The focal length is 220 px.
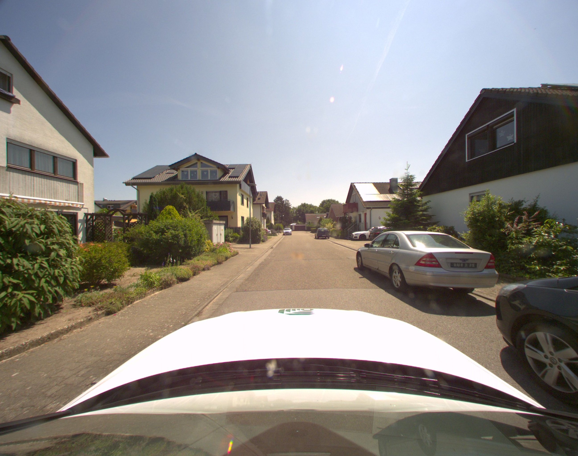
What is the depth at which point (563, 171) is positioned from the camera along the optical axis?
270 inches

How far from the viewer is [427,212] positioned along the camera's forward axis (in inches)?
550

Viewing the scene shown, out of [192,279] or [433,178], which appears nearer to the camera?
[192,279]

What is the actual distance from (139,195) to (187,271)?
75.8 feet

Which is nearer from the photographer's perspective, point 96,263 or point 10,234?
point 10,234

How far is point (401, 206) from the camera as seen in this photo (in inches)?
521

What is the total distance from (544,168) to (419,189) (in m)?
6.88

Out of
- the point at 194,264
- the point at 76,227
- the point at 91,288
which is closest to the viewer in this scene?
the point at 76,227

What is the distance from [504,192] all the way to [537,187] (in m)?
1.18

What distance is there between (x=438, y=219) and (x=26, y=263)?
15.9 metres

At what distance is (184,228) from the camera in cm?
889

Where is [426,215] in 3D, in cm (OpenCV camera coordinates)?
(794, -65, 1284)

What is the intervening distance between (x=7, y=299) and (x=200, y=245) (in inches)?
266

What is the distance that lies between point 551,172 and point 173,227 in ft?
44.5

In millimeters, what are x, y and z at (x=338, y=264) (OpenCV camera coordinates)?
(1793, 1491, 8600)

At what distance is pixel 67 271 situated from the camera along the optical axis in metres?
3.60

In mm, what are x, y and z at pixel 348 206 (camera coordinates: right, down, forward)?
(7253, -2657, 28325)

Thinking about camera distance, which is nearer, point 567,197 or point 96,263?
point 96,263

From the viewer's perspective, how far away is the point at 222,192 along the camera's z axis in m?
24.4

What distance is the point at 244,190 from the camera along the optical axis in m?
27.1

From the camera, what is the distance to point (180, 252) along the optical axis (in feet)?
28.3

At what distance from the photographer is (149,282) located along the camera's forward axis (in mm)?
5094

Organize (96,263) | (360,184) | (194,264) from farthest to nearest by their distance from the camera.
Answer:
(360,184) → (194,264) → (96,263)
